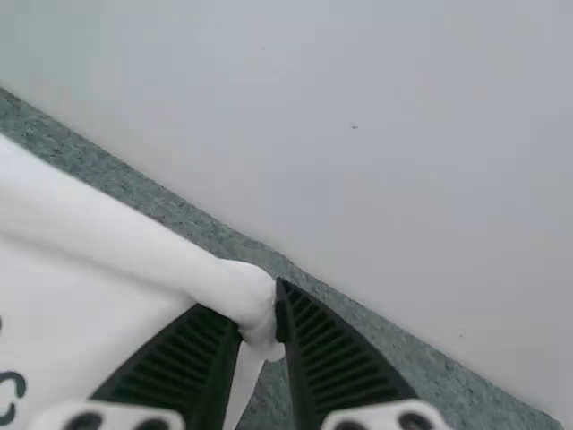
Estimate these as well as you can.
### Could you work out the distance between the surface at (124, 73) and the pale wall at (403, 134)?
Looks like 20.6 centimeters.

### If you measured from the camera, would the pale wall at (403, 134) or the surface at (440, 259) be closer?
The pale wall at (403, 134), by the look of it.

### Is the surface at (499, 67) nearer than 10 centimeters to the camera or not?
No

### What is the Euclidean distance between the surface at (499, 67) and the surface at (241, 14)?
It's about 16.5 centimeters.

